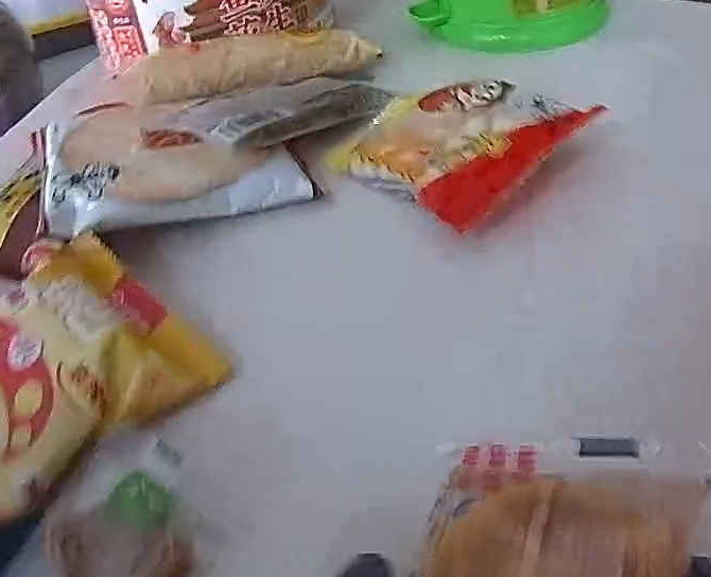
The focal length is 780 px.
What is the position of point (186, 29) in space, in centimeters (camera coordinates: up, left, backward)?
(11.3, 7.7, -33.0)

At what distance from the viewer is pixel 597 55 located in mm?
324

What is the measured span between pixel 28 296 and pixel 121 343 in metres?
0.038

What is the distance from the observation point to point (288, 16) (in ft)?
1.139

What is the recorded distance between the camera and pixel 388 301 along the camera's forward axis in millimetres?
232

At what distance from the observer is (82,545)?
176mm

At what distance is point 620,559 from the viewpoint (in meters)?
0.119

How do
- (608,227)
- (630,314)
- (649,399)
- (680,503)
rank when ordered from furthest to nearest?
(608,227)
(630,314)
(649,399)
(680,503)

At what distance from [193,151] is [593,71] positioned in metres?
0.166

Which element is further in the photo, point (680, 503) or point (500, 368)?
point (500, 368)

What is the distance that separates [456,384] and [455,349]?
0.013 metres

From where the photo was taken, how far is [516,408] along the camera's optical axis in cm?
19.3

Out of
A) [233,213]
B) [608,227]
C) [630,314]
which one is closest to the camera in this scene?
[630,314]

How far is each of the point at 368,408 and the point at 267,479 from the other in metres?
0.032

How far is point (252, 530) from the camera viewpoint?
18.3 centimetres

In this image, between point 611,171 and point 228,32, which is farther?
point 228,32

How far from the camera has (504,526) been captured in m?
0.131

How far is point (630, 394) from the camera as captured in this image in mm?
189

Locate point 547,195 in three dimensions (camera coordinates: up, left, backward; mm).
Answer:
(31, -62, -254)

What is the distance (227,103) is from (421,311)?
0.381 ft

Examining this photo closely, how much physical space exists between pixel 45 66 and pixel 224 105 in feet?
2.042

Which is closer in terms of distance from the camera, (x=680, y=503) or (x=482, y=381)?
(x=680, y=503)

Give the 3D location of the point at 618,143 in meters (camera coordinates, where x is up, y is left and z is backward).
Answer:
(0.053, -0.092, -0.270)
